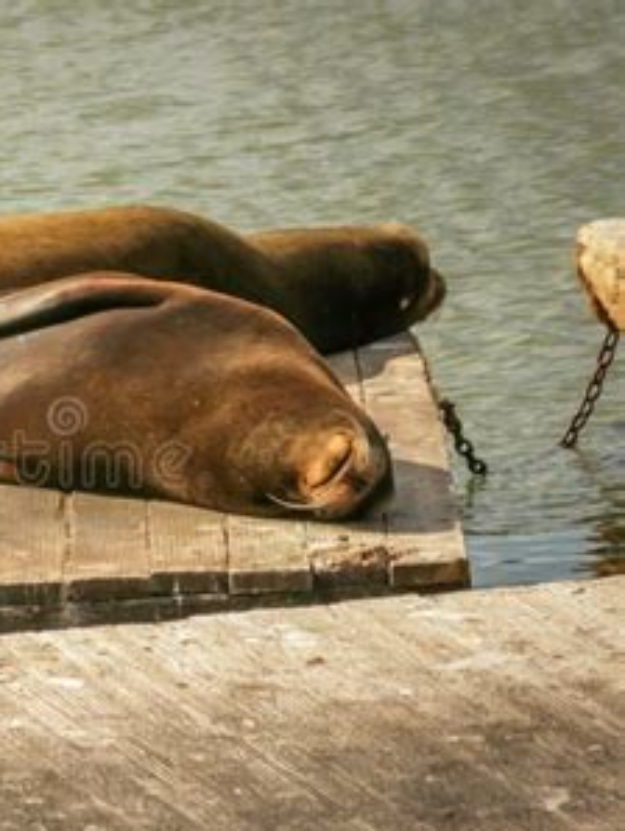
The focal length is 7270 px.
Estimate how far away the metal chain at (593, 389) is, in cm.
1740.6
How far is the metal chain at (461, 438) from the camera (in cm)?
1632.8
